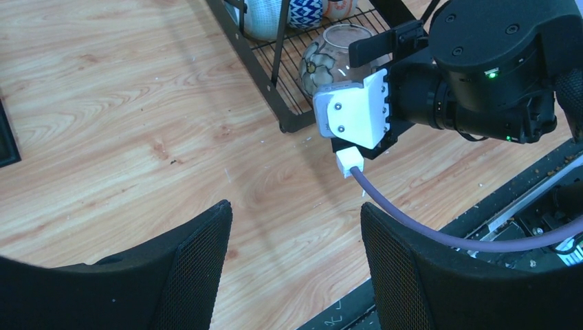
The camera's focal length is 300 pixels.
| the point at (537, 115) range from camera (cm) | 21.3 |
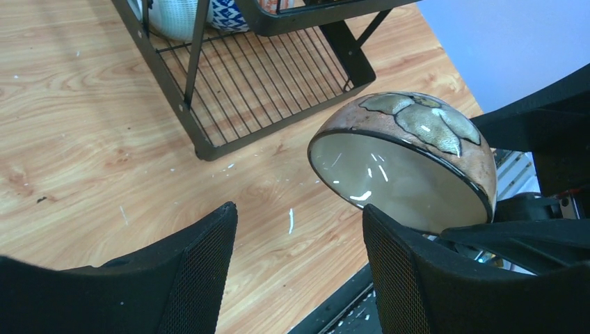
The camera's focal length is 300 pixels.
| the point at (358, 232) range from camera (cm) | 44.0 |
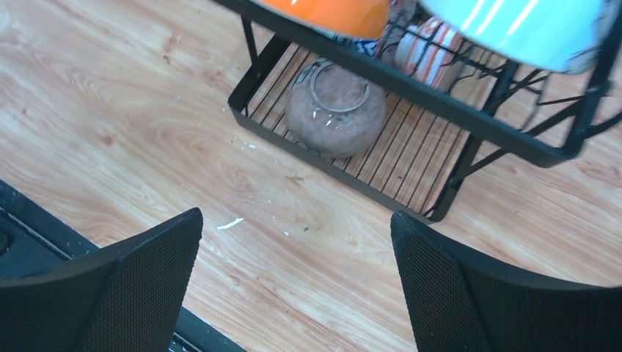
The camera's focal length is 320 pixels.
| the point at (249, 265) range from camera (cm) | 38.7 |
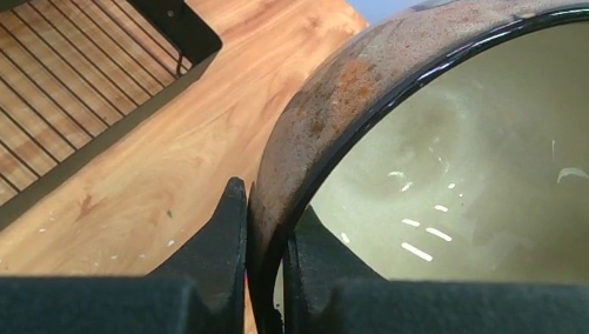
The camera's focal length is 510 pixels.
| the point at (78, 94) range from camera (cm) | 42.6 |
